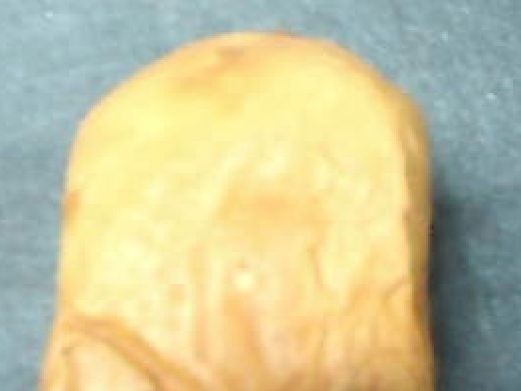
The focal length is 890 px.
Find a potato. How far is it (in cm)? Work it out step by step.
Position in the image: (242, 326)
Endpoints: (44, 356), (432, 356)
Span in the image = 432 − 44 = 388 px
True span ≈ 4.2 cm
Distance from the camera = focal length × true span ÷ span in the image = 890 × 4.2 ÷ 388 = 9.6 cm
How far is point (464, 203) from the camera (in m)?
0.15
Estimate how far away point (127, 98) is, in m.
0.10
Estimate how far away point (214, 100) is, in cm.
9.9
